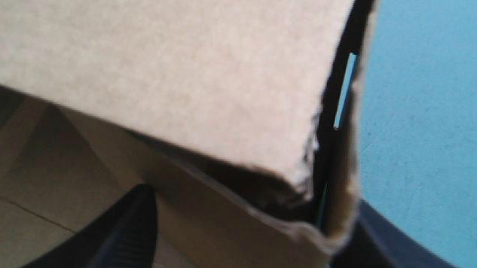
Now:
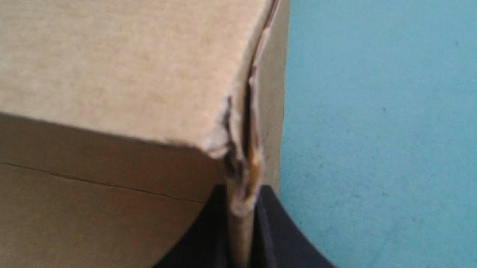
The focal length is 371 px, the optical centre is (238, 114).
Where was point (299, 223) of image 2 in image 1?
[397, 160]
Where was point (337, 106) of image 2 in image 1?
[436, 55]
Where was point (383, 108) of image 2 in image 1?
out of view
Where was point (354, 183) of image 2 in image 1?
[458, 126]
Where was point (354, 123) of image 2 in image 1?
[456, 71]
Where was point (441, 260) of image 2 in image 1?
out of view
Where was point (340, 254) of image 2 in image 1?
[445, 194]
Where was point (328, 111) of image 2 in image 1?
[427, 59]
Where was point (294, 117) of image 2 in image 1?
[390, 62]
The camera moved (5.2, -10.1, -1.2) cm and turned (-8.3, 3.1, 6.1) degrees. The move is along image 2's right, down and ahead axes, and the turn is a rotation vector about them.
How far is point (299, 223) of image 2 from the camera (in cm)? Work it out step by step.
In image 1: (397, 160)
Lens distortion: small
Corrected for the turn = (397, 160) rotated by (8.3, -3.1, -6.1) degrees = (374, 90)
Parallax in y = 90 − 223 = -133 px
Pixels from centre = 90 − 114 = -24 px
Depth = (focal length × move down − pixels from centre × move ahead) / parallax = (371 × (-10.1) − (-24) × (-1.2)) / (-133) = (-3747.1 − 28.8) / (-133) = -3775.9 / (-133) = 28.4 cm
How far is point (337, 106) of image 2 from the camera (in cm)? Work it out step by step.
In image 1: (436, 55)
Lens distortion: small
Corrected for the turn = (436, 55) rotated by (8.3, -3.1, -6.1) degrees = (408, -20)
Parallax in y = -20 − 106 = -126 px
Pixels from centre = -20 − 114 = -134 px
Depth = (focal length × move down − pixels from centre × move ahead) / parallax = (371 × (-10.1) − (-134) × (-1.2)) / (-126) = (-3747.1 − 160.8) / (-126) = -3907.9 / (-126) = 31.0 cm
